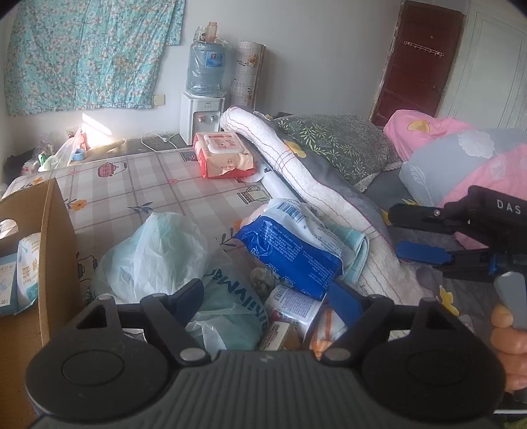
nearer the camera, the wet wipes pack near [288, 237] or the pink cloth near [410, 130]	wet wipes pack
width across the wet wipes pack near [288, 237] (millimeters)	118
